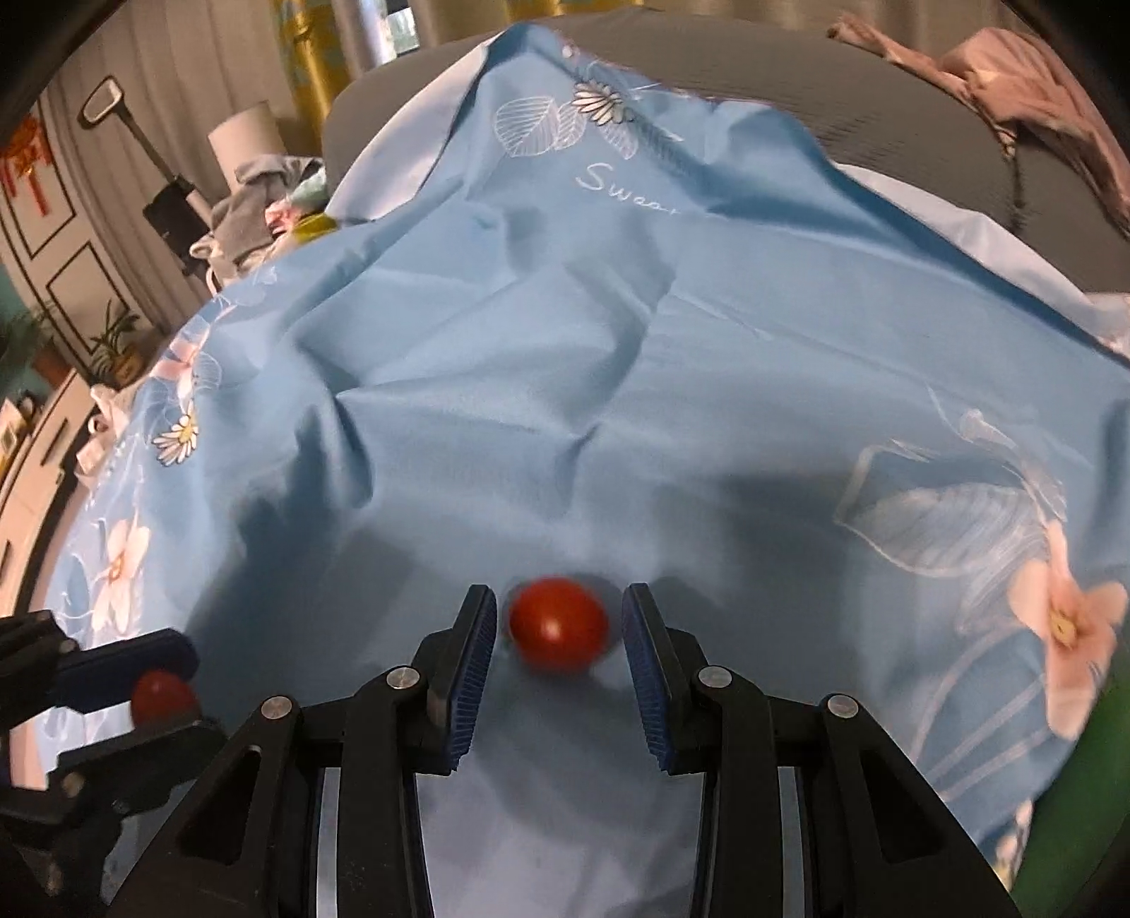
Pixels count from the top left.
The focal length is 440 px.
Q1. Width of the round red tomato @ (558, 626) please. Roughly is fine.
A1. 3cm.

